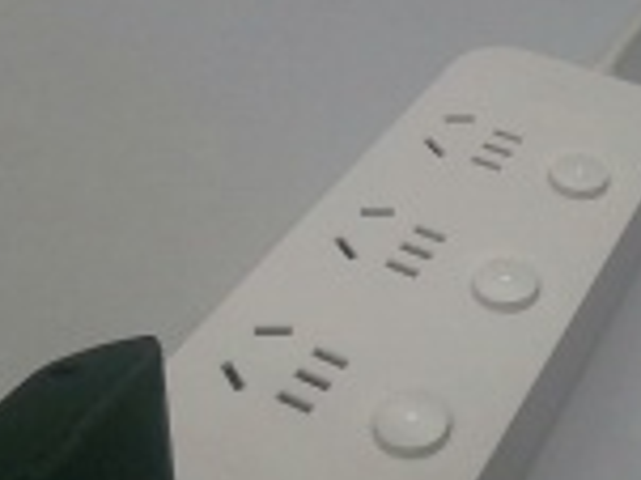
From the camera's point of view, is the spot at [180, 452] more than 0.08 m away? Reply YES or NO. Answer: YES
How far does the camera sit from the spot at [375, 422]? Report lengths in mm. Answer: About 171 mm
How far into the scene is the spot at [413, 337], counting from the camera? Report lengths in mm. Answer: About 188 mm
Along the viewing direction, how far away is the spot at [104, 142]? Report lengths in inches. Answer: About 11.5 in
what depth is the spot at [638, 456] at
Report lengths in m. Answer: About 0.199 m
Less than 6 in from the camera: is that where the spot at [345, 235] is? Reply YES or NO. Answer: NO
